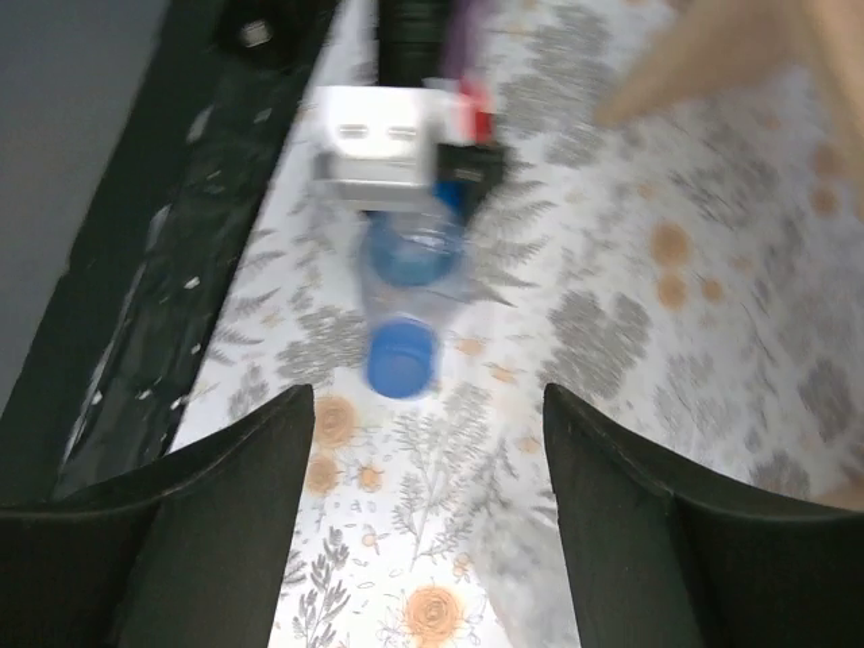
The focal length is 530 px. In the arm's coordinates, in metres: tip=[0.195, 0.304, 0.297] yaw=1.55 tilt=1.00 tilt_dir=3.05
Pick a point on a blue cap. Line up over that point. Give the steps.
Blue cap: at (402, 347)
Going straight down, the gripper lands at: (409, 397)
Error right in the image ≈ -0.003 m
Error up in the image ≈ 0.021 m
Image right, in the arm's axes = (cos(yaw), sin(yaw)) = (cos(1.55), sin(1.55)) = (0.021, 1.000)
Image up, in the arm's axes = (-sin(yaw), cos(yaw)) = (-1.000, 0.021)
Move = error right * image right + error up * image up = -0.003 * (0.021, 1.000) + 0.021 * (-1.000, 0.021) = (-0.021, -0.003) m
Target = tip + move = (0.195, 0.304) + (-0.021, -0.003) = (0.174, 0.301) m
Length of the move = sqrt((-0.021)^2 + (-0.003)^2) = 0.021 m
Already lined up (within 0.02 m)? 0.021 >= 0.02, so no
